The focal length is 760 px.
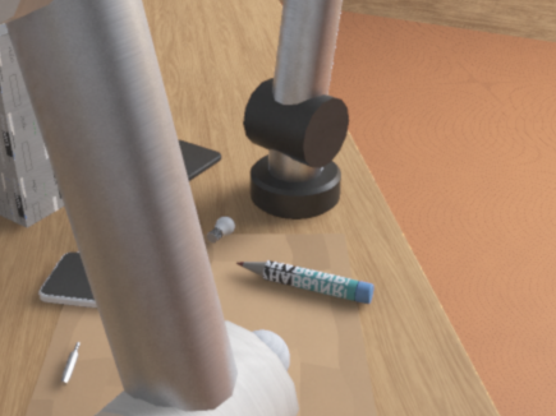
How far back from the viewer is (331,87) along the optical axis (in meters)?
2.82

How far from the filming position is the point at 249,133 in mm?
794

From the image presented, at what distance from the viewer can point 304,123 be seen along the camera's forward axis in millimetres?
742

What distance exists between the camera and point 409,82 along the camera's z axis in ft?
9.36

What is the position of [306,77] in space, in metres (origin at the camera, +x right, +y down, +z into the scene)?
(0.027, -0.128, 0.744)

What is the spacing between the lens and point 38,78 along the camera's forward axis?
0.26 m

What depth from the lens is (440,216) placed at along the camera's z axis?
6.807ft

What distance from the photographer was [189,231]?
301 mm

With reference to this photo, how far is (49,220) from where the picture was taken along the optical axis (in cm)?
79.9

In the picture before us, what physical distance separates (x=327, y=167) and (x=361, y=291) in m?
0.19

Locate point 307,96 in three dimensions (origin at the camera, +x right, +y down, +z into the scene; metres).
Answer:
(0.029, -0.111, 0.753)

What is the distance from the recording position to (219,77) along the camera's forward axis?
3.718 ft

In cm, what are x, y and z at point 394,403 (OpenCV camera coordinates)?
(8.6, 14.6, 58.9)
